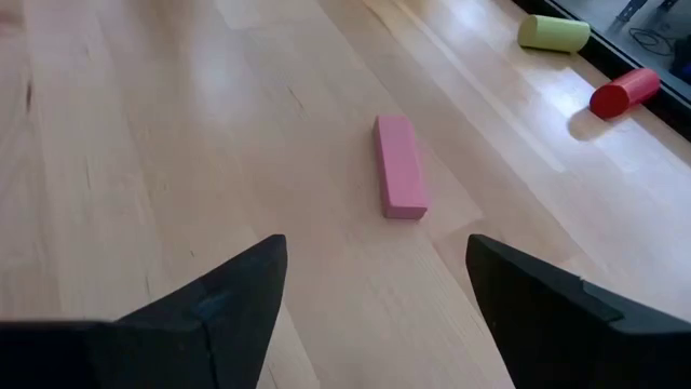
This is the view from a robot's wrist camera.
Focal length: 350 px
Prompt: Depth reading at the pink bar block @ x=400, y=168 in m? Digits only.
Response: 0.223

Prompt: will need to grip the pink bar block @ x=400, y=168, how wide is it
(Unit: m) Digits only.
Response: 0.027

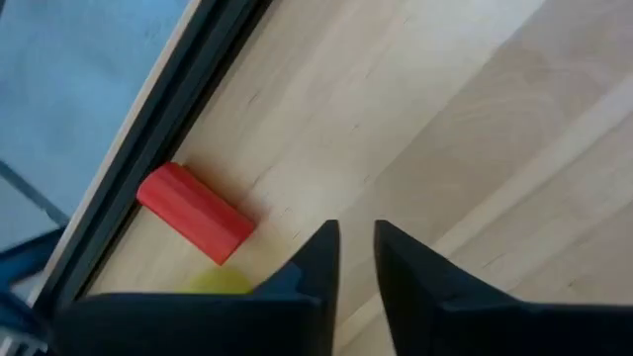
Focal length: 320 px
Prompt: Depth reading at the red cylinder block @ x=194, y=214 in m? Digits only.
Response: 0.175

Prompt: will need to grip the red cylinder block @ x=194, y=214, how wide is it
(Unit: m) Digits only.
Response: 0.031

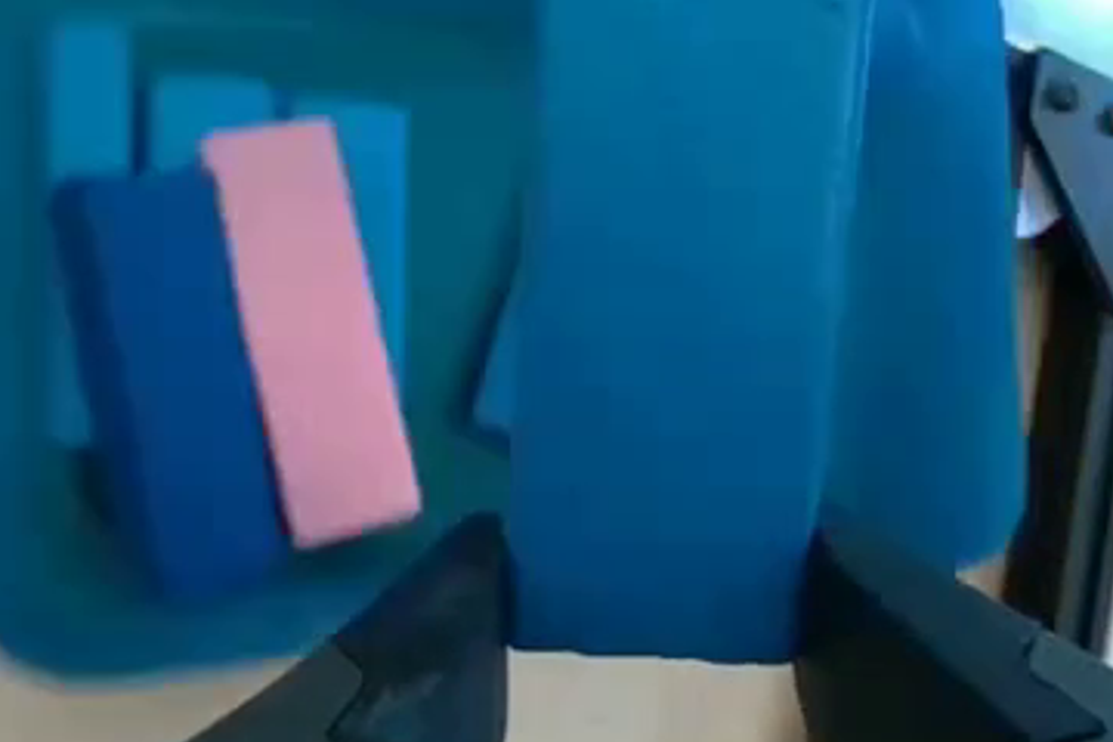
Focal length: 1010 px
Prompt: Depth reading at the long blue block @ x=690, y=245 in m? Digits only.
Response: 0.090

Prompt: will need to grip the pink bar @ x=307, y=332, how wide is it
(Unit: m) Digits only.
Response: 0.026

